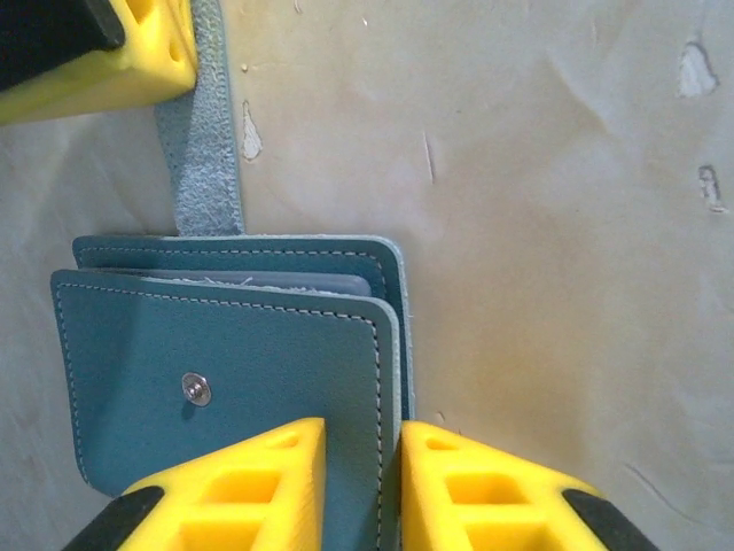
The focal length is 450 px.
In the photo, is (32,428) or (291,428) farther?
(32,428)

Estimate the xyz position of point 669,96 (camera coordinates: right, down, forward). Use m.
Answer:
(0.046, -0.027, 0.066)

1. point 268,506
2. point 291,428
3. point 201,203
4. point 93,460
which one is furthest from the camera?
point 93,460

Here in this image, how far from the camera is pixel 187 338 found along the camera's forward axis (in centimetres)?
10.5

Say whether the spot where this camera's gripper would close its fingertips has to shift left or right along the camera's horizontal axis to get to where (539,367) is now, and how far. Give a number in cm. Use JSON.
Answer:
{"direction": "right", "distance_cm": 3.2}

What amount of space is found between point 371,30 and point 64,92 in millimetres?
53

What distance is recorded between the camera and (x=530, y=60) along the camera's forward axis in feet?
0.238

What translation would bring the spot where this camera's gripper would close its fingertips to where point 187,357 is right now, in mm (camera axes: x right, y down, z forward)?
(-42, -16, 13)

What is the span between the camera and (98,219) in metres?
0.133

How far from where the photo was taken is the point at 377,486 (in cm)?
9.0

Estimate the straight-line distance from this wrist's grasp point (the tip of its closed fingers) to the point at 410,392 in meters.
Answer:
0.014

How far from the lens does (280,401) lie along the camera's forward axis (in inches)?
3.80

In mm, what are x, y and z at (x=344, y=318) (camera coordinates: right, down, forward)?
(-3, 7, 85)

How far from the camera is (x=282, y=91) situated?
9.5 cm

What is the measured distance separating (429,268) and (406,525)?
46 mm

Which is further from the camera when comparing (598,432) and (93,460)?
(93,460)

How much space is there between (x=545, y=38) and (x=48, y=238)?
155mm

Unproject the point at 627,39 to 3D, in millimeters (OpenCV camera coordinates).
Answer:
(40, -36, 66)

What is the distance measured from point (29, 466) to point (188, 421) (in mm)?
138

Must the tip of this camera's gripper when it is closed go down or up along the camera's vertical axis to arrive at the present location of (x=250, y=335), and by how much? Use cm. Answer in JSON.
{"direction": "up", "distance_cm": 2.2}

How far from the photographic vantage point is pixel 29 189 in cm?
14.7

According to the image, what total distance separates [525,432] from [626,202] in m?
0.046

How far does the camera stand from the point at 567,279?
0.077m

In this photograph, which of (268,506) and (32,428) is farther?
(32,428)

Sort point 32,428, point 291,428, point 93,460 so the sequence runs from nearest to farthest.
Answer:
point 291,428, point 93,460, point 32,428

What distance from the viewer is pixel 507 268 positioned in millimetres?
82

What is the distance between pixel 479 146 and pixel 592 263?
0.091 feet
